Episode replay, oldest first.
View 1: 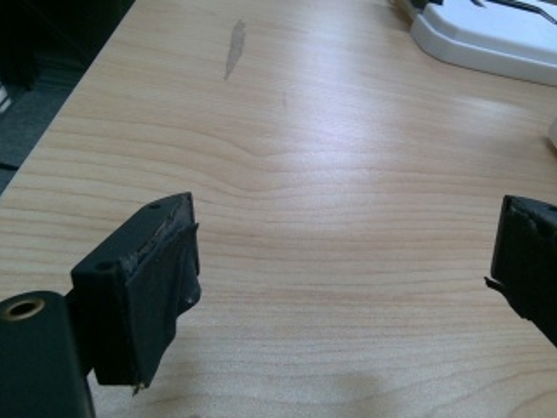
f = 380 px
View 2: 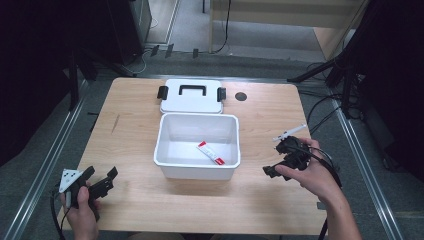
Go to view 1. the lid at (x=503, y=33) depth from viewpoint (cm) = 35.0
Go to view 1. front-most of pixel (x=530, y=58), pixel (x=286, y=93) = pixel (x=286, y=93)
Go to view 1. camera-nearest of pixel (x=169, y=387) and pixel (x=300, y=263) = pixel (x=169, y=387)
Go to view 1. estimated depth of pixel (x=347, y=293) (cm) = 15.8
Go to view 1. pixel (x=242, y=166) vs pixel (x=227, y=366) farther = pixel (x=242, y=166)
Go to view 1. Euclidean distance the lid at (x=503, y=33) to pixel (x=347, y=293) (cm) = 34.0
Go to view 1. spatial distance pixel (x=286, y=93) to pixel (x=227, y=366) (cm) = 19.0
